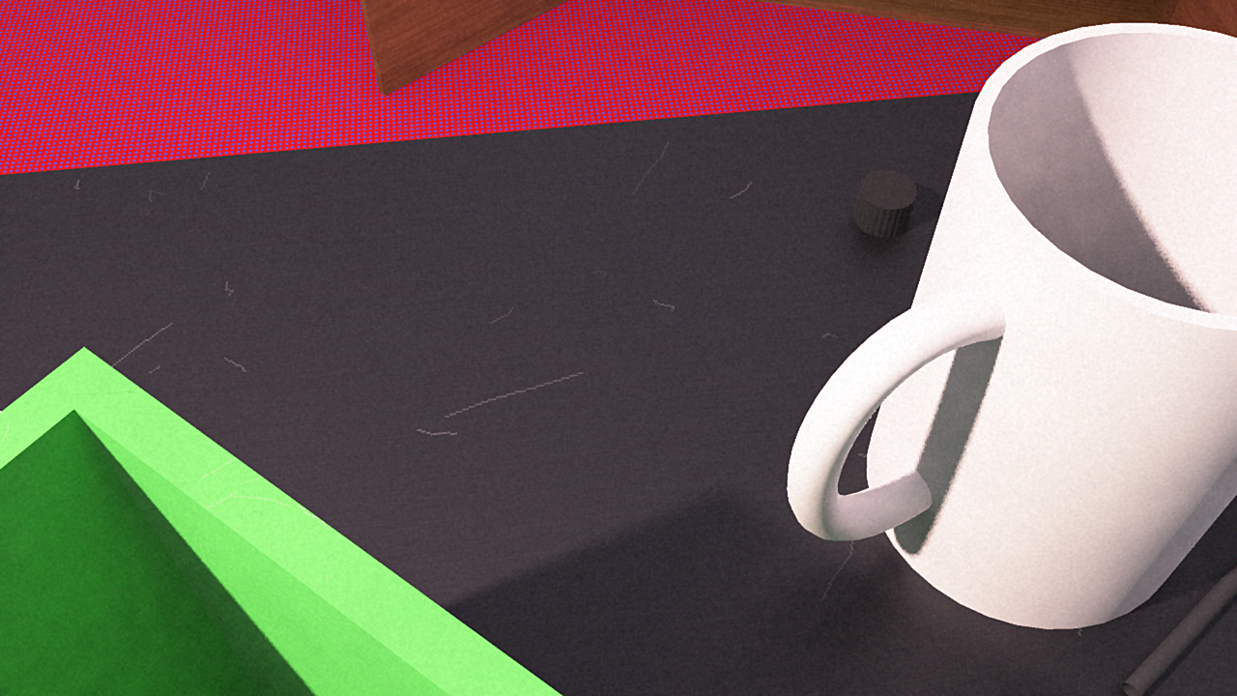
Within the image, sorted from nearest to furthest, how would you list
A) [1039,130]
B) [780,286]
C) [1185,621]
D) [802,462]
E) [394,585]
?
[394,585] < [802,462] < [1039,130] < [1185,621] < [780,286]

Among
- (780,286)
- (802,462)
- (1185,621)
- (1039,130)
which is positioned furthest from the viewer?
(780,286)

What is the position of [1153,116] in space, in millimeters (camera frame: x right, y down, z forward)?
(111, -48, 240)

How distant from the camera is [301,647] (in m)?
0.175

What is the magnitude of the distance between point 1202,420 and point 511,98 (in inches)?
64.26

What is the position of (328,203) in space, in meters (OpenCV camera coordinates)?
(-0.088, -0.044, 0.351)

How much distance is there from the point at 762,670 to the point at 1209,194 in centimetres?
14.1

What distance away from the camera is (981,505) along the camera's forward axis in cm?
24.1

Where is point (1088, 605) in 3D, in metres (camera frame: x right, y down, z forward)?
(0.104, 0.057, 0.257)

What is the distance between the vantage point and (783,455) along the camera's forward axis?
11.65 inches

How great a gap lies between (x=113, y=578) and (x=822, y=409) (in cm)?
12.2

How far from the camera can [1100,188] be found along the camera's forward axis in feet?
0.845

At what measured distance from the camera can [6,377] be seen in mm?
311

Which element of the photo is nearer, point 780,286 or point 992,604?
point 992,604

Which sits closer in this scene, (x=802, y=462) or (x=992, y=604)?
(x=802, y=462)

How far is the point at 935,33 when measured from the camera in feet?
6.089

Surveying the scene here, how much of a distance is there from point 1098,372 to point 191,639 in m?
0.167

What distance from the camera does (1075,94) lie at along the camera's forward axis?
236mm

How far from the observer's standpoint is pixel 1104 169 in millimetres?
253

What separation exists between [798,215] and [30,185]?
9.24 inches

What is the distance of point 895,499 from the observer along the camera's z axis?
25.3 cm

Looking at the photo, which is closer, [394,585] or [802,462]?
[394,585]

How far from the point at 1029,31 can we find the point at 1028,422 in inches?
70.90
